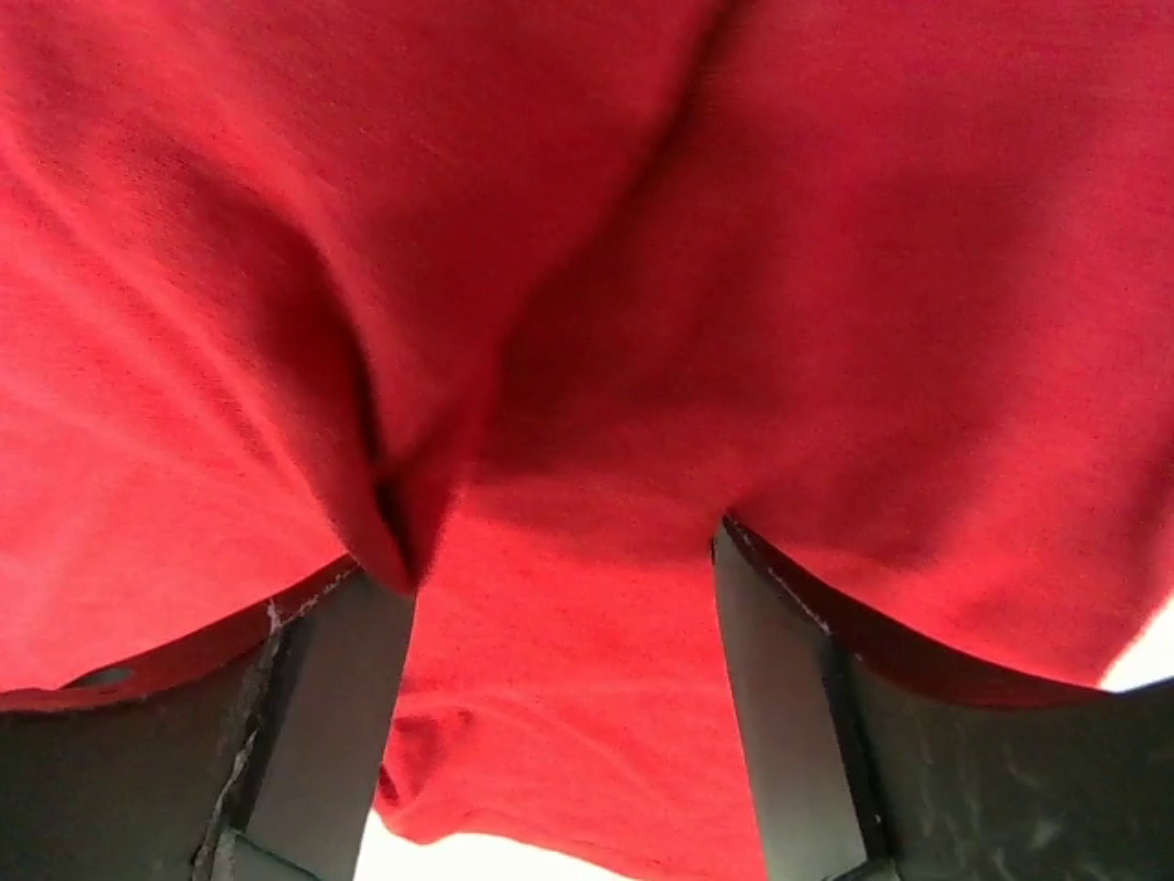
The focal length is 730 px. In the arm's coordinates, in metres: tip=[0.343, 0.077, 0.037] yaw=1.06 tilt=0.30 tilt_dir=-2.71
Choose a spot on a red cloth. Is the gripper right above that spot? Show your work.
Red cloth: at (613, 274)
Spot straight below the gripper: (571, 524)
Gap right in the image ~ 0.008 m
Gap up in the image ~ 0.056 m
Image right, in the arm's axes = (cos(yaw), sin(yaw)) = (cos(1.06), sin(1.06)) = (0.489, 0.872)
Image up, in the arm's axes = (-sin(yaw), cos(yaw)) = (-0.872, 0.489)
Move = gap right * image right + gap up * image up = 0.008 * (0.489, 0.872) + 0.056 * (-0.872, 0.489) = (-0.045, 0.034) m
Target = tip + move = (0.343, 0.077) + (-0.045, 0.034) = (0.298, 0.111) m
Length of the move = sqrt((-0.045)**2 + 0.034**2) = 0.056 m
Lined up (within 0.02 m)? 0.056 >= 0.02, so no
